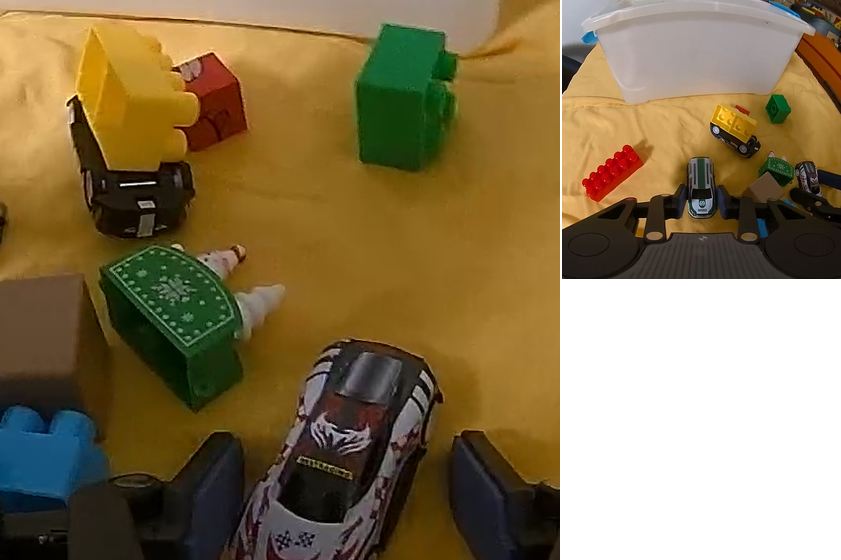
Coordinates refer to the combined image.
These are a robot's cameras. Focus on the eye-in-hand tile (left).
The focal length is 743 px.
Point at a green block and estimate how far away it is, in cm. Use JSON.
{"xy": [405, 94], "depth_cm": 19.9}
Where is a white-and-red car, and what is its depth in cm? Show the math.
Pixel: (337, 476)
Edge pixels: (279, 454), (403, 508)
Size in pixels = sqrt((403 - 279)^2 + (508 - 454)^2) = 135 px
Physical size: about 2.8 cm
Distance from the camera = focal length * physical size / size in pixels = 743 * 2.8 / 135 = 15.4 cm
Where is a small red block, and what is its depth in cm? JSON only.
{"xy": [213, 99], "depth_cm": 22.0}
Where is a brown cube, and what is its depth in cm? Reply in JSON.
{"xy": [30, 342], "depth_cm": 15.4}
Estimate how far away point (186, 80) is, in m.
0.221
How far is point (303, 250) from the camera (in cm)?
20.2
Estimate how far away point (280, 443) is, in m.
0.167
